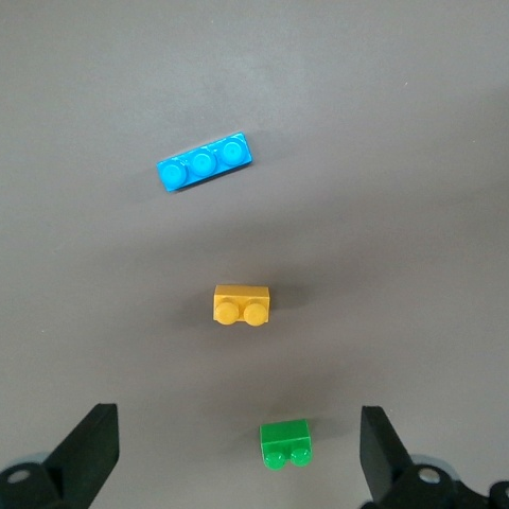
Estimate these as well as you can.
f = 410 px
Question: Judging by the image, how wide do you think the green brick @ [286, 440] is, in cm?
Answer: around 6 cm

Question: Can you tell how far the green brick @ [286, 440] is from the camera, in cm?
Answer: around 51 cm

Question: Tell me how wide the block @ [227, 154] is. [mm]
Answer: around 32 mm

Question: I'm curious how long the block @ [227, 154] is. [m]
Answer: around 0.09 m

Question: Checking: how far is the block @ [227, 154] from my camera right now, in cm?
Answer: around 40 cm

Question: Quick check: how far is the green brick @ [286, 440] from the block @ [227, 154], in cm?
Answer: around 35 cm

